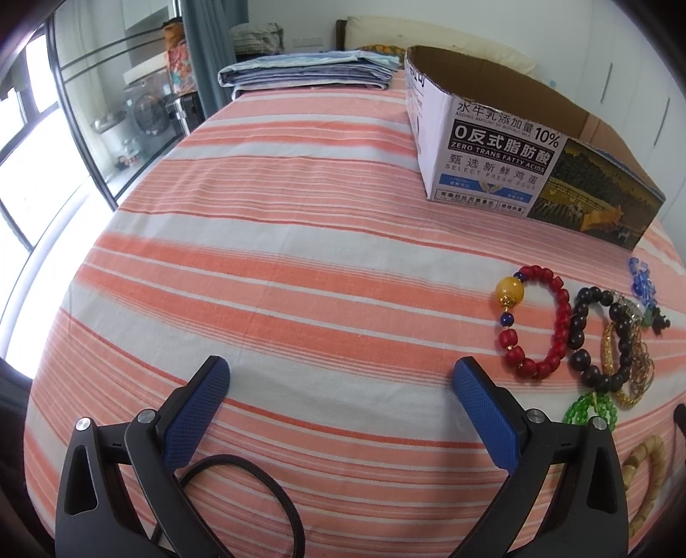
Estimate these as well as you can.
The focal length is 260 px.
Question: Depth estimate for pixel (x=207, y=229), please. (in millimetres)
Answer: roughly 161 millimetres

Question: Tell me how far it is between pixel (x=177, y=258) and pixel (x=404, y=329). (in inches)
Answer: roughly 5.6 inches

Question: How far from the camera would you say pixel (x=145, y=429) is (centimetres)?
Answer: roughly 5.4 centimetres

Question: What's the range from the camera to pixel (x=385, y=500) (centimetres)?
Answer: roughly 7.8 centimetres

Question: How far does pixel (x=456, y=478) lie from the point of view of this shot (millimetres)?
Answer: roughly 81 millimetres

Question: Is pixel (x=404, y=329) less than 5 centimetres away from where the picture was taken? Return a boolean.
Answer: false

